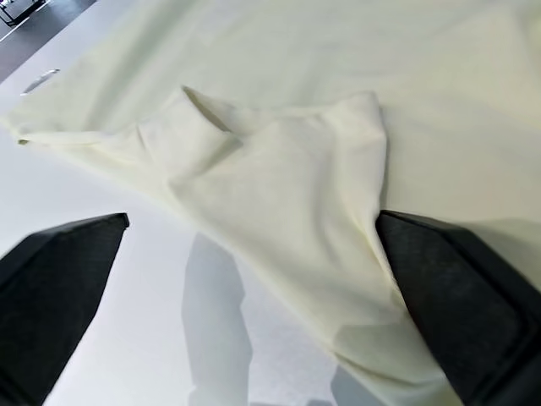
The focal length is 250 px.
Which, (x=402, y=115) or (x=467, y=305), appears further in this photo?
(x=402, y=115)

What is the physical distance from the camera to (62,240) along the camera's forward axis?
0.068 metres

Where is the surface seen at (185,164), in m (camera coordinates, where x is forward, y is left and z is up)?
(0.145, 0.047, 0.028)

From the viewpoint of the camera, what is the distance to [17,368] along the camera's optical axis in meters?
0.052

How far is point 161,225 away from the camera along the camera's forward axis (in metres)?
0.139

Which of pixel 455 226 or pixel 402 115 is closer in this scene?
pixel 455 226

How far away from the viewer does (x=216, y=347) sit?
0.354 ft

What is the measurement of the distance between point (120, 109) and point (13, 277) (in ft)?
0.703

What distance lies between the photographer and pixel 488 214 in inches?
3.89

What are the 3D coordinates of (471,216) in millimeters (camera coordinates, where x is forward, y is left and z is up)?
(101, -80, -1)

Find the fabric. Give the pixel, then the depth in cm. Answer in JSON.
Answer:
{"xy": [279, 169], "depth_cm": 11.3}

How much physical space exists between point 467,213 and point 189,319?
0.125 meters

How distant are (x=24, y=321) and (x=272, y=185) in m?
0.087

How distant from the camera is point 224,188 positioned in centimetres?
11.9

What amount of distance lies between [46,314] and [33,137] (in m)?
0.276

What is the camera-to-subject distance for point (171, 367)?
107 millimetres

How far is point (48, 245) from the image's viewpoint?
2.48 inches

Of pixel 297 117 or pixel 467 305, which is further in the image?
pixel 297 117
